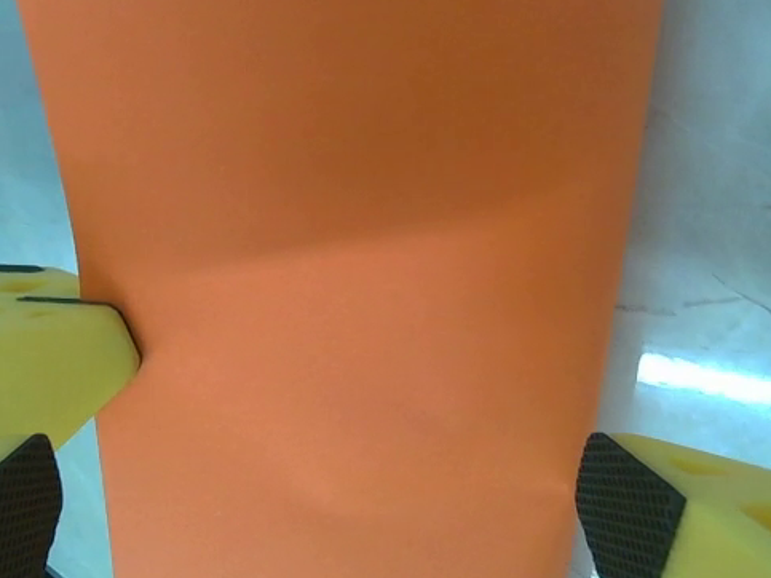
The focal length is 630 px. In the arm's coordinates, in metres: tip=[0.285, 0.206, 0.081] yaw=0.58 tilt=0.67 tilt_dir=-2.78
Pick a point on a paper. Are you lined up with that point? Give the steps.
Paper: at (348, 246)
Going straight down, the gripper lands at: (445, 353)
Offset right in the picture ≈ -0.017 m
Offset up in the picture ≈ 0.022 m
Picture right, in the arm's axes = (cos(yaw), sin(yaw)) = (cos(0.58), sin(0.58)) = (0.836, 0.548)
Picture up, in the arm's axes = (-sin(yaw), cos(yaw)) = (-0.548, 0.836)
Move = offset right × picture right + offset up × picture up = -0.017 × (0.836, 0.548) + 0.022 × (-0.548, 0.836) = (-0.026, 0.009) m
New position = tip + move = (0.285, 0.206) + (-0.026, 0.009) = (0.259, 0.215) m
Distance to move = √((-0.026)² + 0.009²) = 0.028 m
Lined up (within 0.02 m)? 0.028 ≥ 0.02, so no
